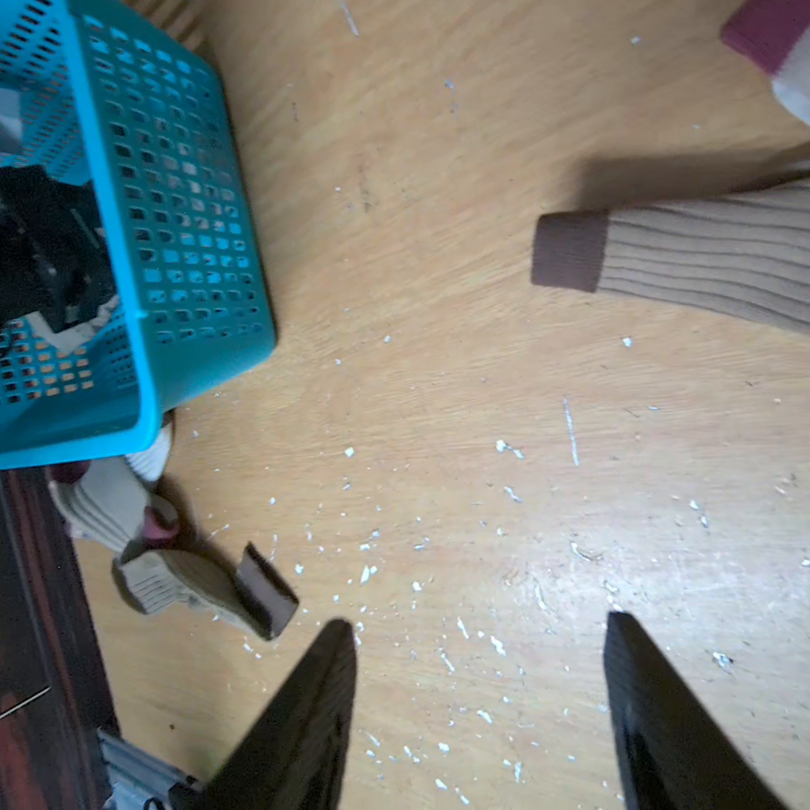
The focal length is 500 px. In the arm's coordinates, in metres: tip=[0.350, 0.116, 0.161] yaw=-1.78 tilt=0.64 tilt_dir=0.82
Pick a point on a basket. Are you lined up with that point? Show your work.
Basket: at (122, 99)
Spot straight below the gripper: (654, 436)
Gap right in the image: about -0.258 m
Gap up in the image: about 0.151 m
Image right, in the arm's axes = (cos(yaw), sin(yaw)) = (cos(-1.78), sin(-1.78)) = (-0.208, -0.978)
Image up, in the arm's axes = (-sin(yaw), cos(yaw)) = (0.978, -0.208)
Move = gap right * image right + gap up * image up = -0.258 * (-0.208, -0.978) + 0.151 * (0.978, -0.208) = (0.201, 0.221) m
New position = tip + move = (0.350, 0.116) + (0.201, 0.221) = (0.551, 0.337) m
Distance to move = sqrt(0.201^2 + 0.221^2) = 0.299 m
Lined up (within 0.02 m)? 0.299 >= 0.02, so no
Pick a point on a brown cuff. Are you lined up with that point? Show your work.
Brown cuff: at (570, 239)
Spot straight below the gripper: (654, 436)
Gap right in the image: about -0.029 m
Gap up in the image: about 0.079 m
Image right, in the arm's axes = (cos(yaw), sin(yaw)) = (cos(-1.78), sin(-1.78)) = (-0.208, -0.978)
Image up, in the arm's axes = (-sin(yaw), cos(yaw)) = (0.978, -0.208)
Move = gap right * image right + gap up * image up = -0.029 * (-0.208, -0.978) + 0.079 * (0.978, -0.208) = (0.083, 0.012) m
New position = tip + move = (0.350, 0.116) + (0.083, 0.012) = (0.433, 0.128) m
Distance to move = sqrt(0.083^2 + 0.012^2) = 0.084 m
Lined up (within 0.02 m)? 0.084 >= 0.02, so no
